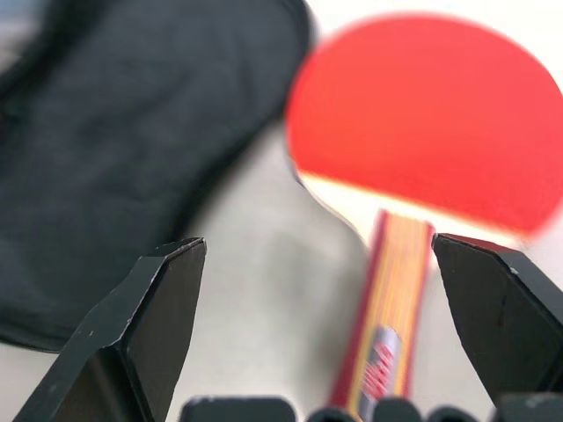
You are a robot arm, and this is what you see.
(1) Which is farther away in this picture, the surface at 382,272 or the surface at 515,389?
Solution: The surface at 382,272
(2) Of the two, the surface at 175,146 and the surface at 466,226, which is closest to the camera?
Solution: The surface at 466,226
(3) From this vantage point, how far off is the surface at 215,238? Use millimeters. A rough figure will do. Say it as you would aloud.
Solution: One hundred ninety-two millimetres
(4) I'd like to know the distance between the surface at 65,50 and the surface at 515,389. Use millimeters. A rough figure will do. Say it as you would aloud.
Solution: Two hundred ninety-three millimetres
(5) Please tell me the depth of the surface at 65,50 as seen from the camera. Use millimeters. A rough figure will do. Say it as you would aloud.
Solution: Two hundred thirty-four millimetres
